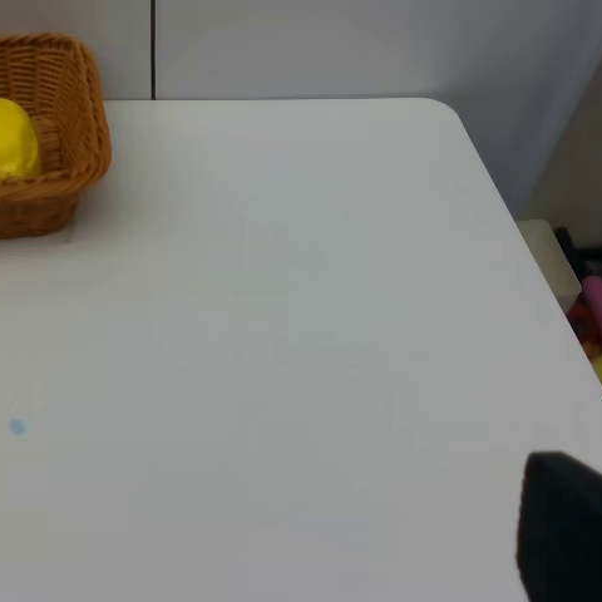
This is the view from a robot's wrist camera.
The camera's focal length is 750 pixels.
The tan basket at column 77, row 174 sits 0.402 metres from the gripper's fingertips.
